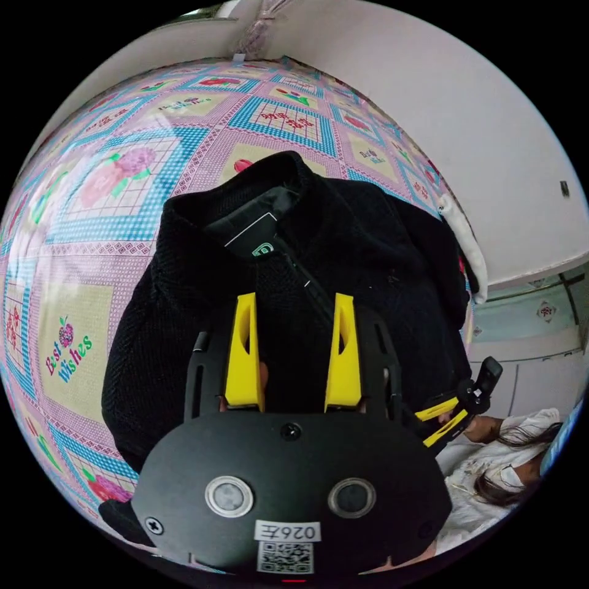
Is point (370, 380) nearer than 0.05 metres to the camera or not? no
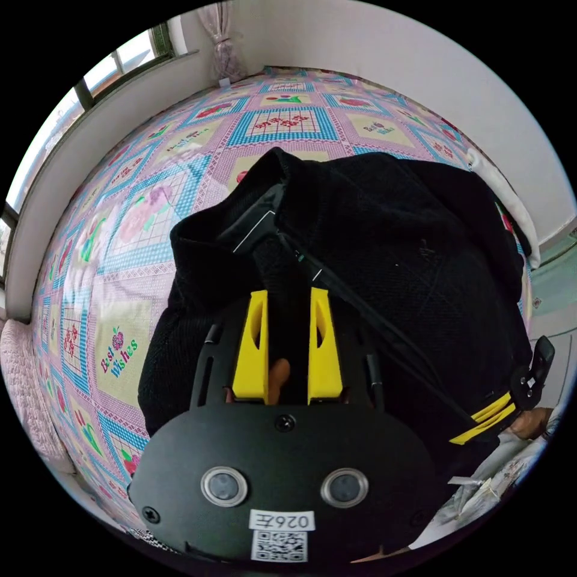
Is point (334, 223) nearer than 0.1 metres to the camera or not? no
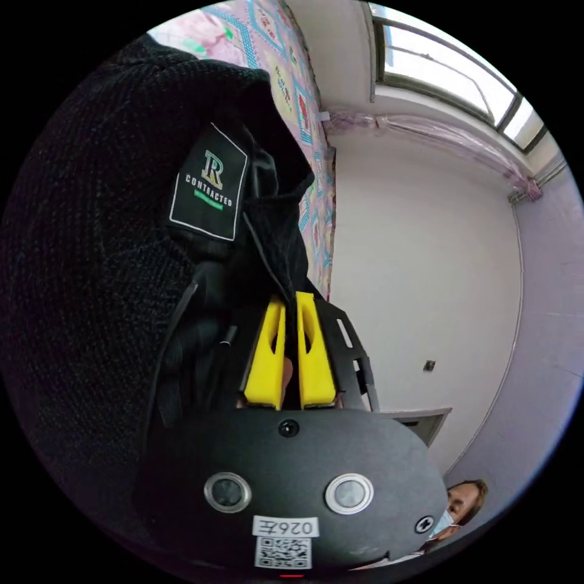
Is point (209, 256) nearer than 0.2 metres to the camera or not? yes
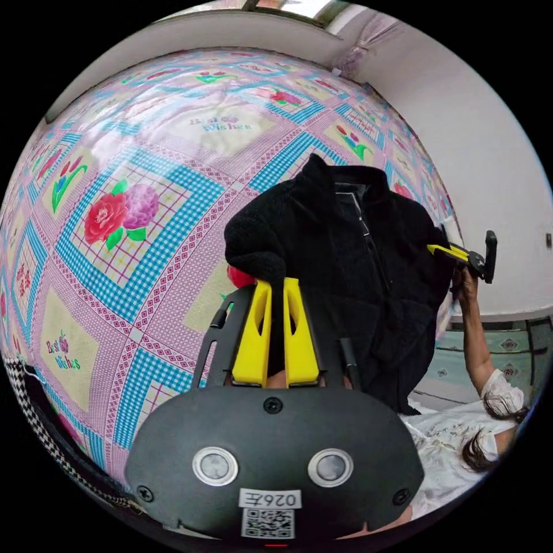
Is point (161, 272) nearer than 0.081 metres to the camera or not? no
